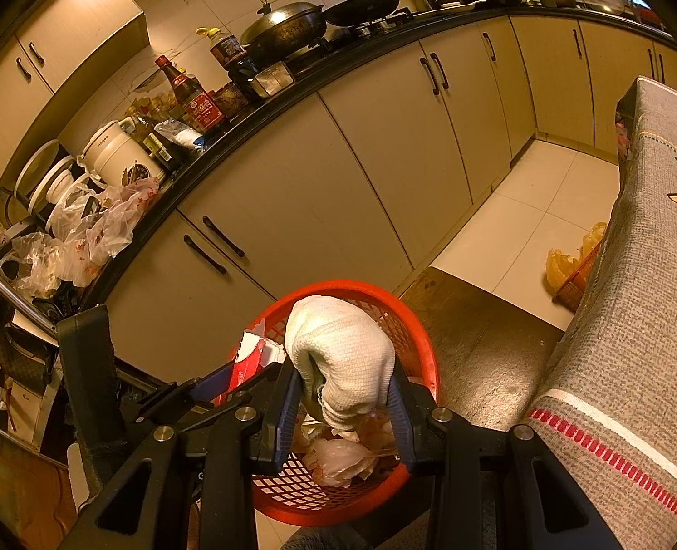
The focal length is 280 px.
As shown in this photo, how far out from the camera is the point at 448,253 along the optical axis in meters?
1.016

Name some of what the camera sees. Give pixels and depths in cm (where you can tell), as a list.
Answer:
- box (249,356): 19.1 cm
- grey cloth (639,292)
- small orange basket (571,270): 59.0 cm
- white knitted cloth (339,351): 9.0 cm

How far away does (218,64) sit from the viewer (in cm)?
74.1

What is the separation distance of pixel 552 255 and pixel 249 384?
872 millimetres

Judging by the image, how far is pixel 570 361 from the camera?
0.075 metres

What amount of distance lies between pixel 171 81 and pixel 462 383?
0.870 metres

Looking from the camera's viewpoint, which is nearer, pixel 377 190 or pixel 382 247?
pixel 377 190

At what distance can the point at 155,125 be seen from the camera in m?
0.544

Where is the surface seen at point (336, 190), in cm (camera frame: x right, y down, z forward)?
(-0.6, -20.9, 66.4)

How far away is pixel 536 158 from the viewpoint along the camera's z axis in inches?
41.67

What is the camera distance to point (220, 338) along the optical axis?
2.174 feet

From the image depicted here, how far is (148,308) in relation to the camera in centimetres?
52.2

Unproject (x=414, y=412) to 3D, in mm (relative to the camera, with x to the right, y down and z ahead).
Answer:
(24, 42, 76)

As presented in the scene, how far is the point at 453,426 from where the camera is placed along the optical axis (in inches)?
2.66

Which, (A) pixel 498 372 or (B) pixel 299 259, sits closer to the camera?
(A) pixel 498 372

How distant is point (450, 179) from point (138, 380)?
1171 mm

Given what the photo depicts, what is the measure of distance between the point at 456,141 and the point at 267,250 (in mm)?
714

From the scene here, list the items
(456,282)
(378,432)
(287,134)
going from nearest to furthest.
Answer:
(378,432), (456,282), (287,134)
